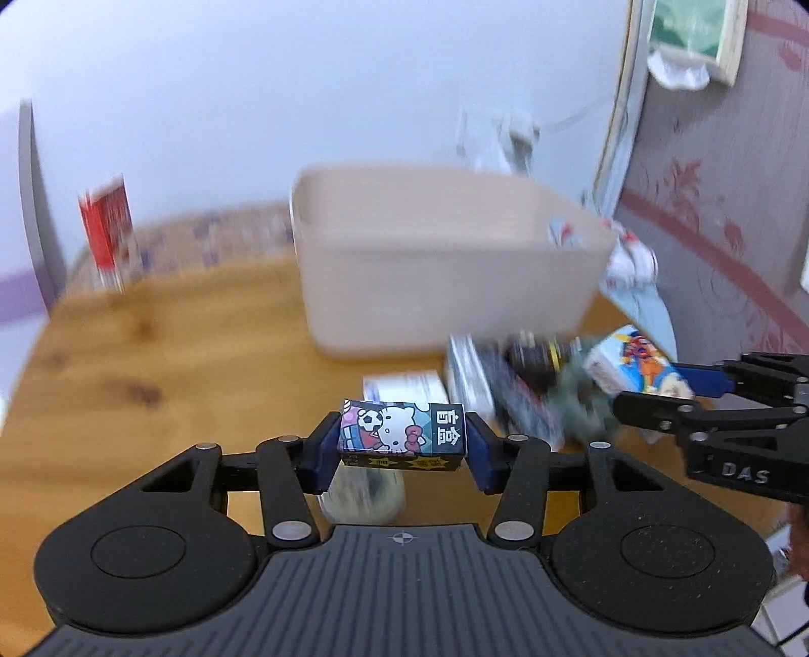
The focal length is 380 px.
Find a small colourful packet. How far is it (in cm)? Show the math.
Location: (405, 434)
Edge pixels: (340, 433), (465, 437)
Size in pixels = √((465 − 340)² + (437 − 433)²) = 125 px
Actual size ≈ 4.5 cm
Depth = focal length × actual size ÷ size in pixels = 380 × 4.5 ÷ 125 = 13.7 cm
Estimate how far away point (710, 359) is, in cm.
57.9
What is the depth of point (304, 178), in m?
0.361
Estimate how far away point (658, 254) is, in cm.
68.4
